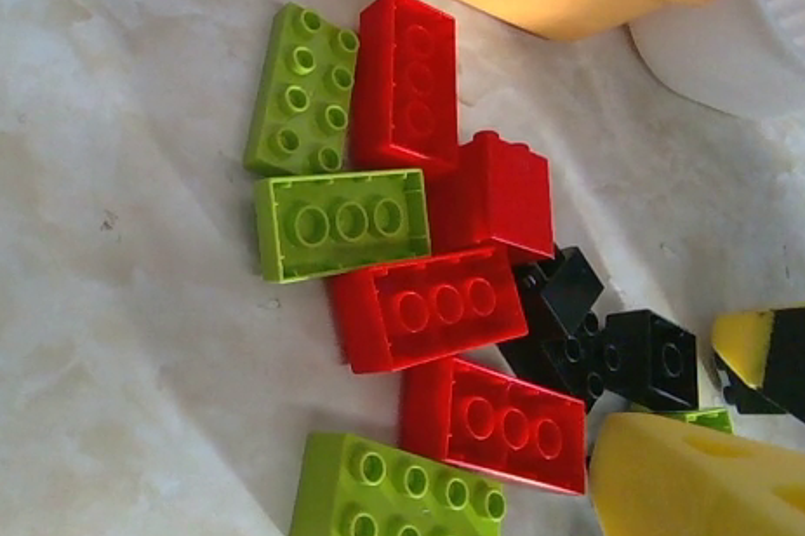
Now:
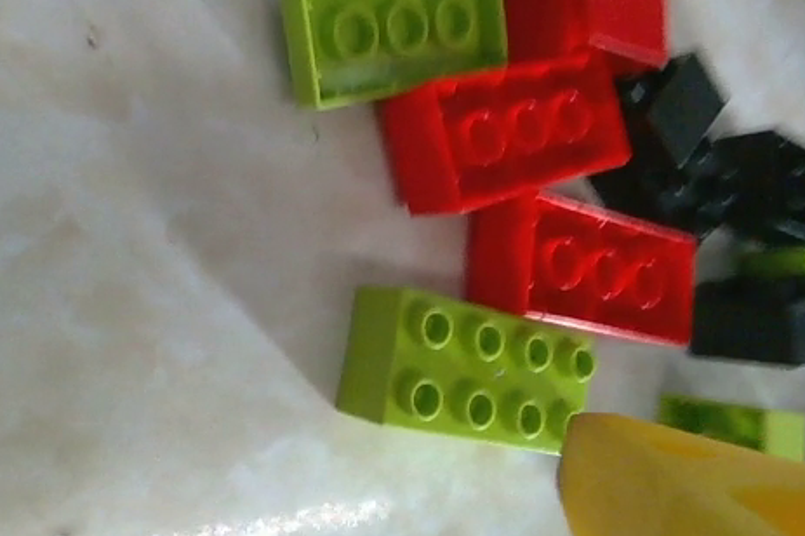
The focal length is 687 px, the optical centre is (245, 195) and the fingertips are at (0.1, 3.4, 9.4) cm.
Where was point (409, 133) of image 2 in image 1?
[352, 304]
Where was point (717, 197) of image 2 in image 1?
[605, 364]
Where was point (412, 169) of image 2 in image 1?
[354, 334]
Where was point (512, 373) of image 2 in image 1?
[435, 510]
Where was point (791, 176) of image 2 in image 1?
[667, 348]
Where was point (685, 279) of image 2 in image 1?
[579, 434]
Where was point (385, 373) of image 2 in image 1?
[330, 506]
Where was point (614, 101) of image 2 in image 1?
[513, 285]
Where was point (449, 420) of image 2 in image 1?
out of view
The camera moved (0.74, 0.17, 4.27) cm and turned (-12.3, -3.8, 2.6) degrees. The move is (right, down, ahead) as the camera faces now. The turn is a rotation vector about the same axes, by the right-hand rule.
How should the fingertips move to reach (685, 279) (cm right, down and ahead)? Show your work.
In image 1: (579, 434)
Lens distortion: small
With the camera's turn undone = (579, 434) rotated by (12.3, 3.8, -2.6) degrees = (627, 267)
Disparity in x = 627 − 685 = -58 px
Pixels from centre = 627 − 245 = 382 px
Depth = (focal length × move right − pixels from centre × move ahead) / disparity = (687 × 0.74 − 382 × 4.27) / (-58) = (508.38 − 1631.14) / (-58) = -1122.76 / (-58) = 19.4 cm
Right of the camera = (x − centre x) × depth / focal length = (685 − 245) × 19.4 / 687 = 12.4 cm
Down from the camera = (y − centre y) × depth / focal length = (279 − 195) × 19.4 / 687 = 2.4 cm
From the fingertips = (right, down, depth) − fingertips = (12.4, 2.4, 19.4) − (0.1, 3.4, 9.4) = (12.3, -1.0, 10.0) cm
Would closing now pinch that exact spot? no
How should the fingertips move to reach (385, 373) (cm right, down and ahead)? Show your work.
In image 1: (330, 506)
Lens distortion: small
With the camera's turn undone = (330, 506) rotated by (12.3, 3.8, -2.6) degrees = (379, 339)
Disparity in y = 339 − 373 = -34 px
Pixels from centre = 339 − 195 = 144 px
Depth = (focal length × move down − pixels from centre × move ahead) / disparity = (687 × 0.17 − 144 × 4.27) / (-34) = (116.79 − 614.88) / (-34) = -498.09 / (-34) = 14.6 cm
Right of the camera = (x − centre x) × depth / focal length = (385 − 245) × 14.6 / 687 = 3.0 cm
Down from the camera = (y − centre y) × depth / focal length = (373 − 195) × 14.6 / 687 = 3.8 cm
From the fingertips = (right, down, depth) − fingertips = (3.0, 3.8, 14.6) − (0.1, 3.4, 9.4) = (2.9, 0.4, 5.2) cm
Would closing now pinch that exact spot? no
